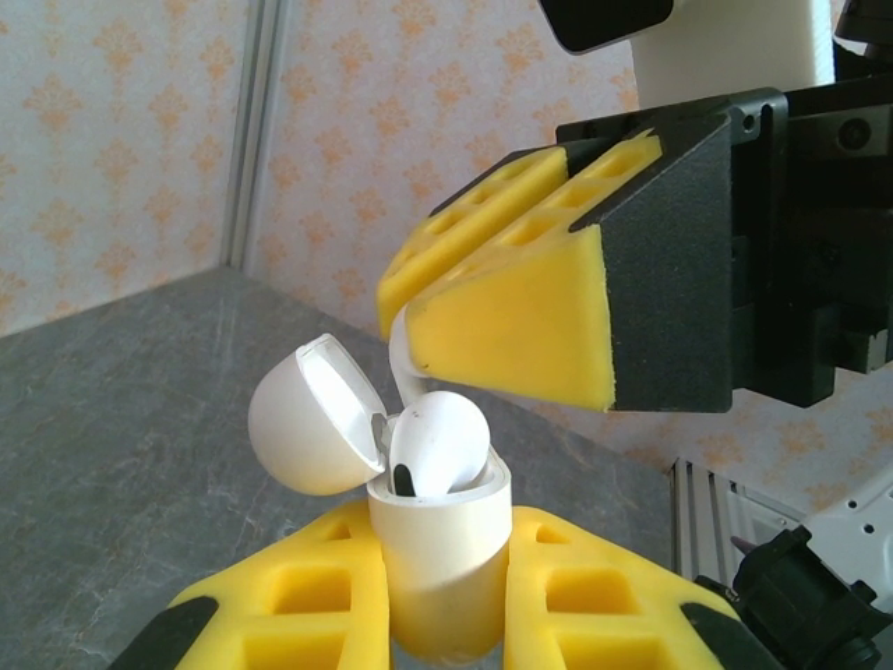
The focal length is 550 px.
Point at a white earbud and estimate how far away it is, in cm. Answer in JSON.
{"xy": [441, 432], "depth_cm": 8.4}
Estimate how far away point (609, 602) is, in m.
0.074
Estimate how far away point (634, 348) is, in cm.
10.0
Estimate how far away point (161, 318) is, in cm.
66.6
